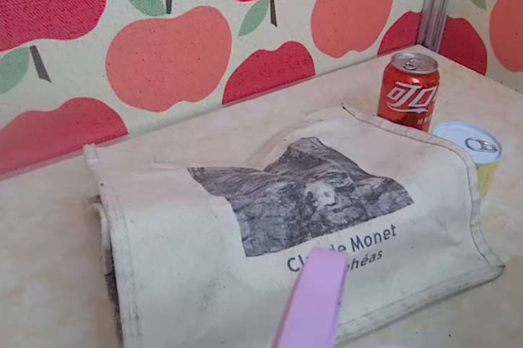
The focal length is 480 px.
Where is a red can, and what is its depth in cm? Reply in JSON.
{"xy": [408, 93], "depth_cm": 54.9}
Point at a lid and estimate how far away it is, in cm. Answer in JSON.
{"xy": [489, 149], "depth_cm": 52.4}
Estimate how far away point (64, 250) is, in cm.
46.7
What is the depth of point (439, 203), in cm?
44.3
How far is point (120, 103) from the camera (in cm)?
64.5
